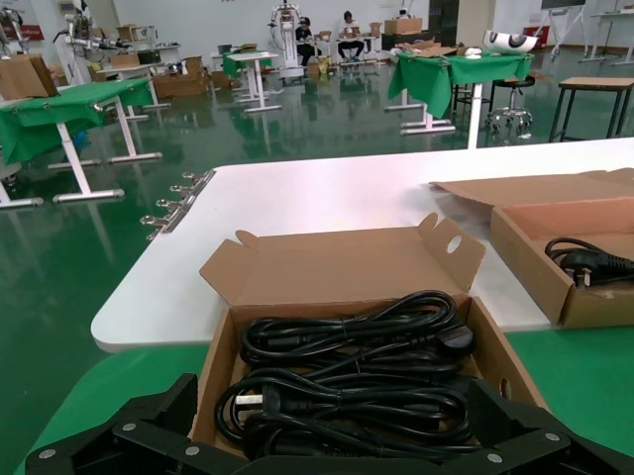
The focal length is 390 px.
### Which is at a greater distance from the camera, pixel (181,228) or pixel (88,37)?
Pixel (88,37)

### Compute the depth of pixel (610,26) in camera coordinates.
457 cm

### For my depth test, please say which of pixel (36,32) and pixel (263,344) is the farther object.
Pixel (36,32)

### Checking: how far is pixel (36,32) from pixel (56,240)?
358 cm

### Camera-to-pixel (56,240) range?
217 cm

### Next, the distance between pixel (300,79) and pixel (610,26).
385 cm

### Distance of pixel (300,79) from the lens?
553 cm

